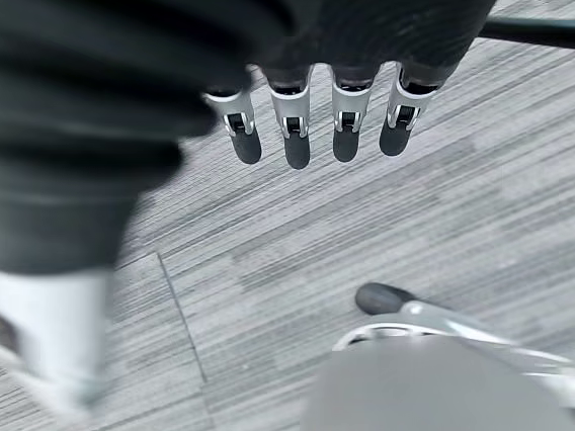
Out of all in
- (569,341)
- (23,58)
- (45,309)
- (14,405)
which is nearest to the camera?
(23,58)

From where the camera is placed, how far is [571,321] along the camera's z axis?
48.7 centimetres

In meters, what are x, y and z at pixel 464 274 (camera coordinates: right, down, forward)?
(0.295, 0.099, 0.532)

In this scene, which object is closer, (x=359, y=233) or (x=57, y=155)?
(x=57, y=155)

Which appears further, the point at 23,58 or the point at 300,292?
the point at 300,292

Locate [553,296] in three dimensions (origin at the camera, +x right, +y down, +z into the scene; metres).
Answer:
(0.416, 0.128, 0.497)

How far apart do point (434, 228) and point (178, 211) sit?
1.705 ft

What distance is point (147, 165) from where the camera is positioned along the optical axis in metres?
0.067

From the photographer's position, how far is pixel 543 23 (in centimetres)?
12.2

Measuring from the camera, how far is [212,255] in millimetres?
669

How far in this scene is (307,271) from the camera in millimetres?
606

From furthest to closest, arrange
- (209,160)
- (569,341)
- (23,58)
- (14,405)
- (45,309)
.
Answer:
(14,405), (209,160), (569,341), (45,309), (23,58)

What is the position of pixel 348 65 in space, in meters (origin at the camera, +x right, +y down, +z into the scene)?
(0.016, -0.039, 0.085)

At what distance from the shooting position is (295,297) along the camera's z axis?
1.996 ft

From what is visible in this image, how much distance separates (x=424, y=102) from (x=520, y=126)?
0.512 m

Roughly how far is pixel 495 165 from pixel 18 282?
0.623m

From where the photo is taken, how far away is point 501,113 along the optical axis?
542 millimetres

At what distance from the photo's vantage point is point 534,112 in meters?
0.530

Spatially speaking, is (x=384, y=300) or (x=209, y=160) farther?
(x=209, y=160)

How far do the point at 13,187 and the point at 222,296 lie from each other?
2.032 feet

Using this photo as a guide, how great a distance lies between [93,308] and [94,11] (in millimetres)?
82

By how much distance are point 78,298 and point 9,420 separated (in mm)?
1118

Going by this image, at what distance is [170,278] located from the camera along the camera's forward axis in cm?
69.4
